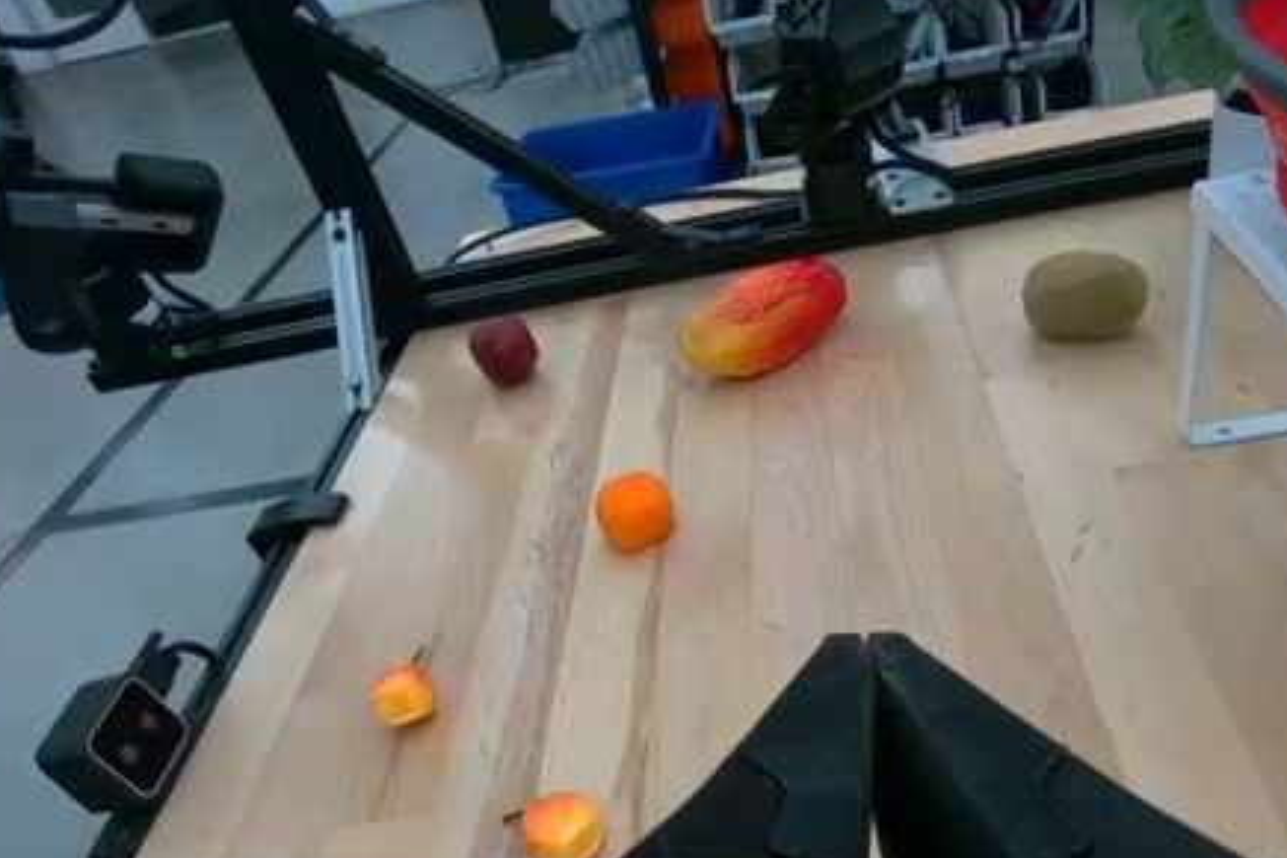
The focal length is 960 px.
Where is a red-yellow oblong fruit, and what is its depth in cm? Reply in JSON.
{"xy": [773, 312], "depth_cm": 60.2}
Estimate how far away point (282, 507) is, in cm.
59.6
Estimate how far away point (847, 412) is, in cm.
57.0
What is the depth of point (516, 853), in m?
0.379
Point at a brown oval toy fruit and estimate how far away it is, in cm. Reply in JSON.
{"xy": [504, 350], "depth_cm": 65.7}
